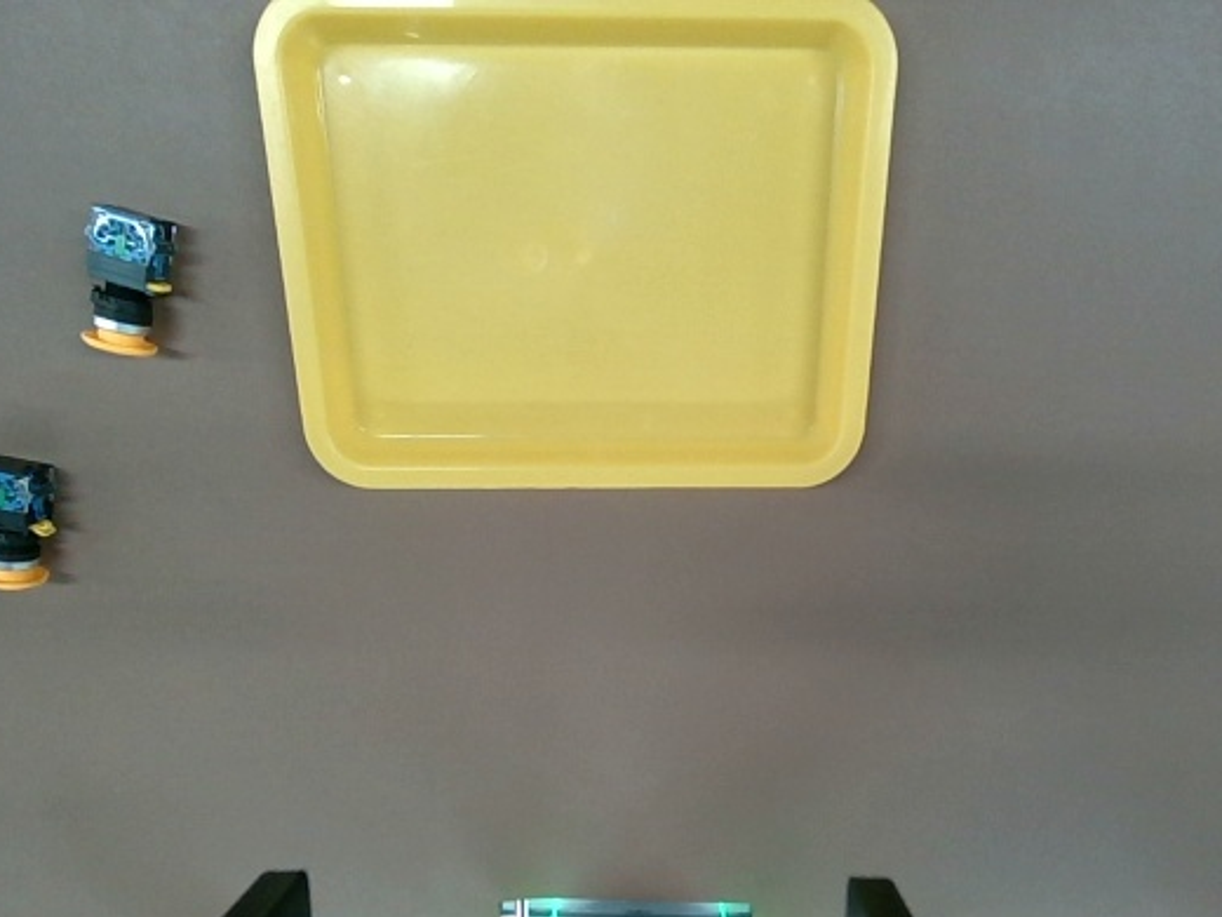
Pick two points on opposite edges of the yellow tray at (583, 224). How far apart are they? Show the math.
Real span: about 33.4 cm
Edges: (280, 243), (880, 243)
Span in the image = 880 - 280 = 600 px
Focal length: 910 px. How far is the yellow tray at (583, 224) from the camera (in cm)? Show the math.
Depth = focal length * real span / span in the image = 910 * 33.4 / 600 = 50.7 cm
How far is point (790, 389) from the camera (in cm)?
56.1
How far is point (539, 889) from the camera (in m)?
0.70
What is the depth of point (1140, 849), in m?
0.69
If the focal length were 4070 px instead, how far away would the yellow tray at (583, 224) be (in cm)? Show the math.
Depth = focal length * real span / span in the image = 4070 * 33.4 / 600 = 226.6 cm
